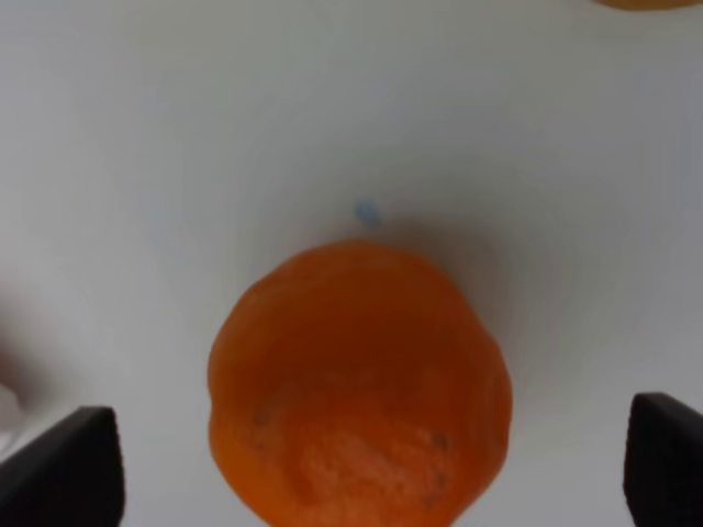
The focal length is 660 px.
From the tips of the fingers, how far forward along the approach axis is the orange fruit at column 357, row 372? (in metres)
0.025

